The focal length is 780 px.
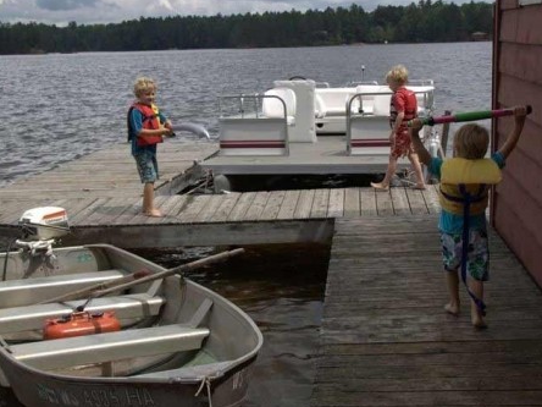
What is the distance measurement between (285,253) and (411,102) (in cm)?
260

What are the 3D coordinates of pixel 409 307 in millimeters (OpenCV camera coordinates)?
(953, 714, 5316)

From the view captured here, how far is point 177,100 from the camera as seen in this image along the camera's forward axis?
38.5 m

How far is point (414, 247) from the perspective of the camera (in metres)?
6.87

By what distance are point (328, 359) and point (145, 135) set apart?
436cm

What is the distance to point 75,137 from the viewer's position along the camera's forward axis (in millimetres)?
26314

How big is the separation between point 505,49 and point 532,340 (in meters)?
2.91

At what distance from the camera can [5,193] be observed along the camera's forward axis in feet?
37.2

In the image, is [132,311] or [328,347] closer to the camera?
[328,347]

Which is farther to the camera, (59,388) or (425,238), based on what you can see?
(425,238)

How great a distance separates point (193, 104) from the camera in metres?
36.1

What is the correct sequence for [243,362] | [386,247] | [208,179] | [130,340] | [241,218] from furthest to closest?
[208,179] > [241,218] > [386,247] > [130,340] > [243,362]

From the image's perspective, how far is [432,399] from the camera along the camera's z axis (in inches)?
156

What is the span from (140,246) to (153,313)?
2276 mm

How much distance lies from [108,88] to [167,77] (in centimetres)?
1074

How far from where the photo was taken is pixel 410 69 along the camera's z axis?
2143 inches

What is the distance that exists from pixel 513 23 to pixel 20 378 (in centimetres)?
454

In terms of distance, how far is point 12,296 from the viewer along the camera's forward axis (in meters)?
6.85

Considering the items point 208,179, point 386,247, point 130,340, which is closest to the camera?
point 130,340

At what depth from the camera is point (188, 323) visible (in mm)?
5746

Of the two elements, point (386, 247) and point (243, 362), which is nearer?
point (243, 362)

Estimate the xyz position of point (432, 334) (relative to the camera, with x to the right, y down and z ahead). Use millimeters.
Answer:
(1002, 809, 4783)

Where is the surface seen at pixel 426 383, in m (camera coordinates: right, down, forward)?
(0.83, 0.96, 4.13)
